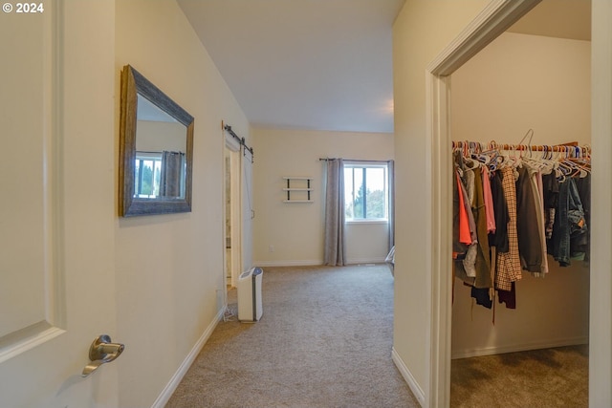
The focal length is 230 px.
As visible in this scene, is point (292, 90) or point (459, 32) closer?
point (459, 32)

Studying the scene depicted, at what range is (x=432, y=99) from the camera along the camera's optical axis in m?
1.25

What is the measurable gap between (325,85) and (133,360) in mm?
2854

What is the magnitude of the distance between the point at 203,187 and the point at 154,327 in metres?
1.08

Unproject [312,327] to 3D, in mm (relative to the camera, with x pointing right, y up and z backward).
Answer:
(60, -1190, -2236)

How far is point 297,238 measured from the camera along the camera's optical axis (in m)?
4.43

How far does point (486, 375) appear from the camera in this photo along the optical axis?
1.60 metres

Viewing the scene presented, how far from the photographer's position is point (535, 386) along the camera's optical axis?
1513mm

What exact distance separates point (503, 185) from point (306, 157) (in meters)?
3.31

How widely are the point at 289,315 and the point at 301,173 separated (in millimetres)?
2642

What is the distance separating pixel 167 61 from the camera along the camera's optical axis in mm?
1435

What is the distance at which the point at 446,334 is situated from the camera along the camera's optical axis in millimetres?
1263

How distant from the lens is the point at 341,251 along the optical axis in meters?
4.36

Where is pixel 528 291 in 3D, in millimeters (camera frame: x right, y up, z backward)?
(1756, -695, -1831)

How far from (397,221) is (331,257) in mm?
2806

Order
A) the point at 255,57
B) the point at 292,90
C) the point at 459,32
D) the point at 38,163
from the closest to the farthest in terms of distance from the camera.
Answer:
the point at 38,163 < the point at 459,32 < the point at 255,57 < the point at 292,90

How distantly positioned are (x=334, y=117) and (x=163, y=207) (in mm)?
3046

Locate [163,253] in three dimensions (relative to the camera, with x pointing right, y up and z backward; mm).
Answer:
(-851, -298, -1390)

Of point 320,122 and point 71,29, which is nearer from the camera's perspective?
point 71,29

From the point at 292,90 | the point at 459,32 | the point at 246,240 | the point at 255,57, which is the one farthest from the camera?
the point at 246,240

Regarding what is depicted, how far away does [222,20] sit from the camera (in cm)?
170

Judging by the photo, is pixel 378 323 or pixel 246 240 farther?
pixel 246 240

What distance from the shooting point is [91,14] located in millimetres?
550
